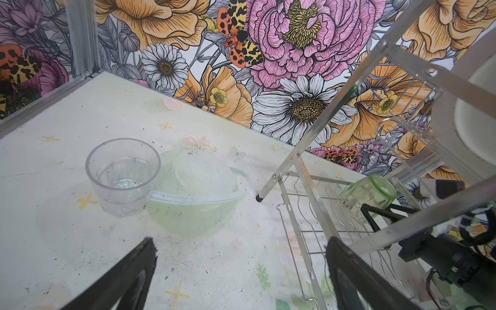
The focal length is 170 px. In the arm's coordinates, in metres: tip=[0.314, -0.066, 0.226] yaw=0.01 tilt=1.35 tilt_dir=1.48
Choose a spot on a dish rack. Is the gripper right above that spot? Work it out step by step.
Dish rack: at (328, 223)
Where the gripper would land: below the picture
Gap right in the picture ≈ 0.150 m
Gap up in the picture ≈ 0.072 m
Picture right, in the arm's axes = (cos(yaw), sin(yaw)) = (cos(0.01), sin(0.01)) = (1.000, 0.010)
Picture up, in the arm's axes = (-sin(yaw), cos(yaw)) = (-0.010, 1.000)
Move = gap right × picture right + gap up × picture up = 0.150 × (1.000, 0.010) + 0.072 × (-0.010, 1.000) = (0.149, 0.073) m
Target = tip + move = (0.314, -0.066) + (0.149, 0.073) = (0.463, 0.007) m
Length of the move = √(0.149² + 0.073²) = 0.166 m
Lined up (within 0.02 m)? 0.166 ≥ 0.02, so no
